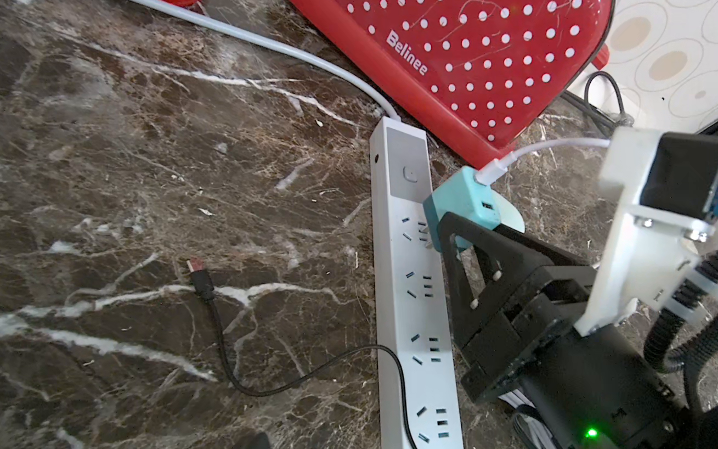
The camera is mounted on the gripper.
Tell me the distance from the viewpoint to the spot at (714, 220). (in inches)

5.2 inches

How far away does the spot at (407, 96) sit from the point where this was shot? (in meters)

0.352 meters

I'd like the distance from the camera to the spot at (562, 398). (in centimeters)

15.4 centimeters

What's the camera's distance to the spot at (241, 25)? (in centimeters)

34.5 centimeters

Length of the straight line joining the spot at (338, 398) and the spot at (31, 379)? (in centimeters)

14.5 centimeters

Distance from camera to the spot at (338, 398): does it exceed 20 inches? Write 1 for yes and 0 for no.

0

